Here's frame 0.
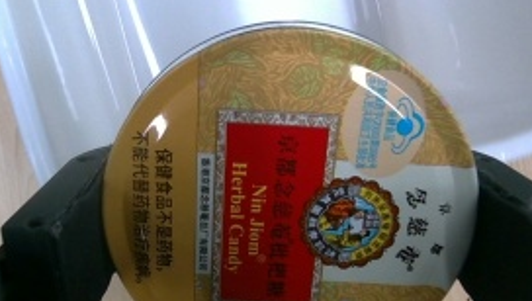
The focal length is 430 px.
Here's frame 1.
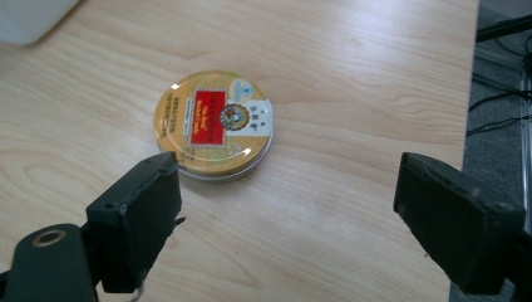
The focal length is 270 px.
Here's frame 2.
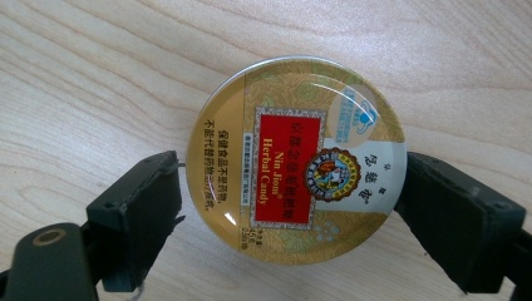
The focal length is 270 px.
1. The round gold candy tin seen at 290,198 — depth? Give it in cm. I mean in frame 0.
The camera is separated from the round gold candy tin seen at 290,198 by 7.9 centimetres.
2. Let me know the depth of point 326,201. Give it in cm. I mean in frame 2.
Point 326,201 appears at a camera distance of 8.9 centimetres.
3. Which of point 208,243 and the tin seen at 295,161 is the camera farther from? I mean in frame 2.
In terms of distance to the camera, between point 208,243 and the tin seen at 295,161 the larger belongs to point 208,243.
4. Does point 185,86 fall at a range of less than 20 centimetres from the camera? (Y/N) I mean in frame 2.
Y
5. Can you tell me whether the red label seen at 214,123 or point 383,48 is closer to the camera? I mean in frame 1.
Weighing the red label seen at 214,123 against point 383,48 for camera distance, the nearer is the red label seen at 214,123.
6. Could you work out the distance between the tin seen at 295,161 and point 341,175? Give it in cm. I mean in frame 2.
Measured in 3D, the distance from the tin seen at 295,161 to point 341,175 is 1.5 centimetres.
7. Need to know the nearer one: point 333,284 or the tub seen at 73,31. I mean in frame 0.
Comparing how far point 333,284 and the tub seen at 73,31 are from the camera, the nearer is point 333,284.
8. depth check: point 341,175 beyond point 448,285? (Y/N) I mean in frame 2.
N
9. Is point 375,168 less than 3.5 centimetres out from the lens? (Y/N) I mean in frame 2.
N
